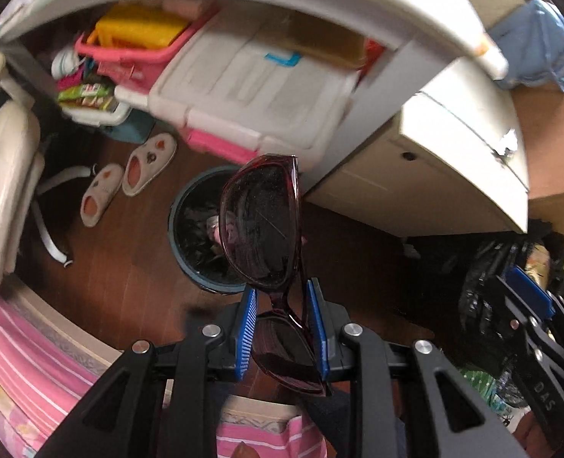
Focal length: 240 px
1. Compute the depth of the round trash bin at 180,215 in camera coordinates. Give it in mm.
490 mm
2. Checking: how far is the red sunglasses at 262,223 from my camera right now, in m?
0.10 m
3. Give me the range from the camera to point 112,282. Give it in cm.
68 cm
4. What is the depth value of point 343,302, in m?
0.82 m
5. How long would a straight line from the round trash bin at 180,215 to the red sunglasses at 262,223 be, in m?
0.45 m
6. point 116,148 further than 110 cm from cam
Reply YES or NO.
NO
